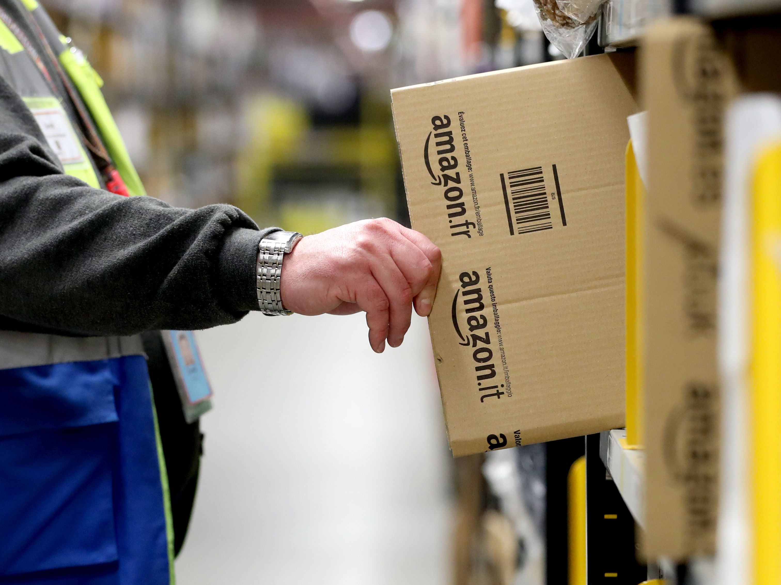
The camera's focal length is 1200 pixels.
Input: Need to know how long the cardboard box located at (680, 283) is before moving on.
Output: ~295 mm
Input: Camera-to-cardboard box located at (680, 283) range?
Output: ~654 mm
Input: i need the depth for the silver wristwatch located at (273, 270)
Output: ~952 mm
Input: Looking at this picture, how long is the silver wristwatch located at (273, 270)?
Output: ~67 mm
